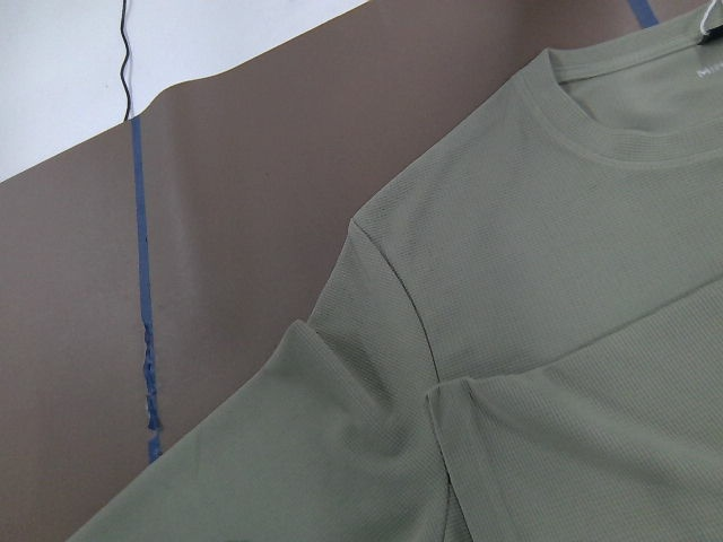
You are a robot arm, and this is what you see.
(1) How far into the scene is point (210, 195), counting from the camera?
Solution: 416 mm
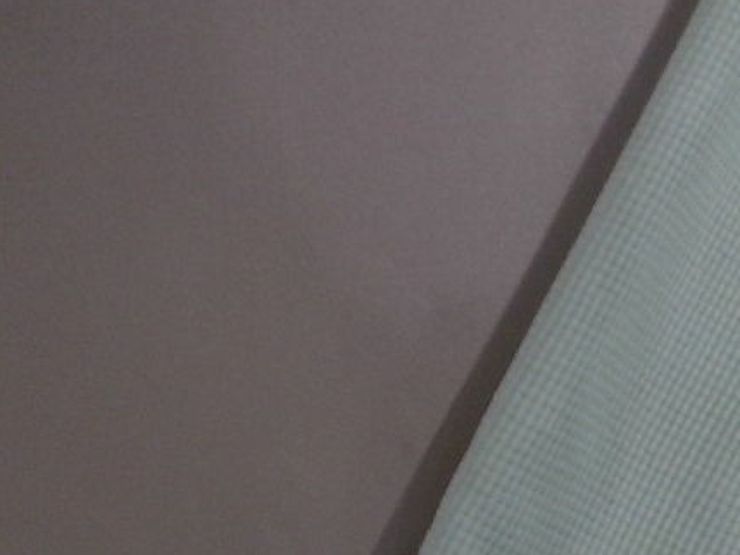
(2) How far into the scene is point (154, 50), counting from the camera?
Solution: 154 mm
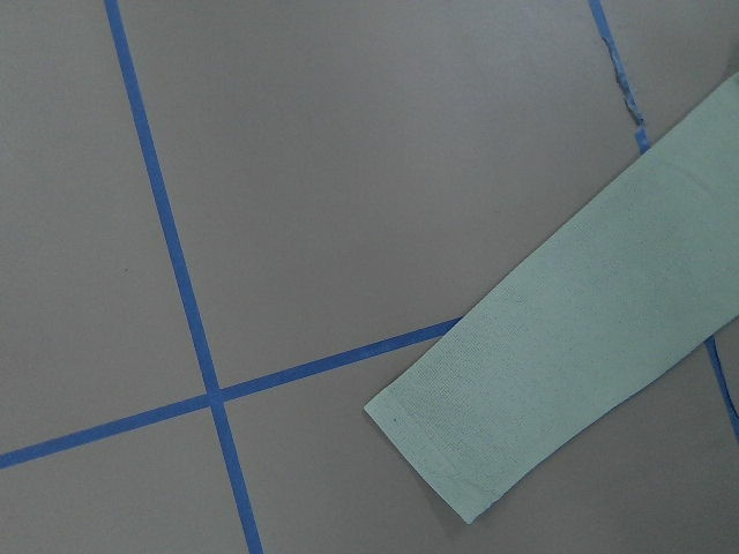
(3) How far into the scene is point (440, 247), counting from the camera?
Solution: 440 mm
